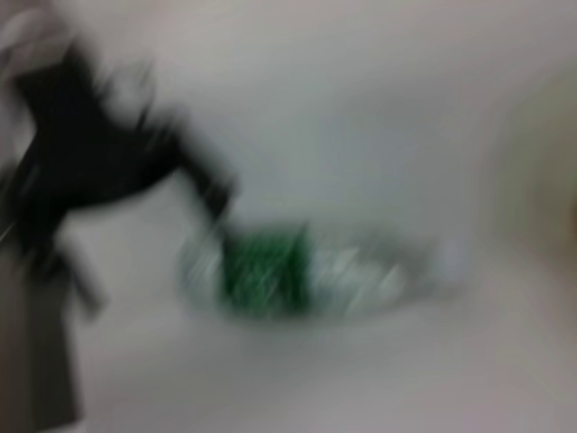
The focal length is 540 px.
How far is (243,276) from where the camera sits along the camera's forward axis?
33.2cm

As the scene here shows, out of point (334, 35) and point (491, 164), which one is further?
point (334, 35)

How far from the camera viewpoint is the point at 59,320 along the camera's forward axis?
1.281ft

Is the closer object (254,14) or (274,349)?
(274,349)

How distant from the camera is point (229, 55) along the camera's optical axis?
1.613 ft

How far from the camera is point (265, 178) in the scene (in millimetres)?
420

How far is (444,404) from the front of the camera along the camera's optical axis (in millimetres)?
321

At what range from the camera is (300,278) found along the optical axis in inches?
13.04

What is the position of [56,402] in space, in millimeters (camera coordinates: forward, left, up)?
(364, 157, -122)

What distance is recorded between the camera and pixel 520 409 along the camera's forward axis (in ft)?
1.028

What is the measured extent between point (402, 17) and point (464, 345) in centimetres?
28.9

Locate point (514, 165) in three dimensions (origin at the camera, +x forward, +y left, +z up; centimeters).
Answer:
(38.8, -15.5, 3.7)

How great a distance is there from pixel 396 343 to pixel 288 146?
6.87 inches

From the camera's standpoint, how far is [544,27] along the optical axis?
0.444 meters

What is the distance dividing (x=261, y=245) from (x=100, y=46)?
0.312 m

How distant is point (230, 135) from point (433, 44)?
0.606 feet

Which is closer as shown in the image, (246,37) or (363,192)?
(363,192)

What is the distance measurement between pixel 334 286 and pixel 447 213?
0.333 ft

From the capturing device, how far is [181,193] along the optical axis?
1.398 feet

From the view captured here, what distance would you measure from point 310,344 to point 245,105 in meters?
0.212

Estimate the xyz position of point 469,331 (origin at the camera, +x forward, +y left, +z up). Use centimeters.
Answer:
(33.9, -10.8, -7.0)
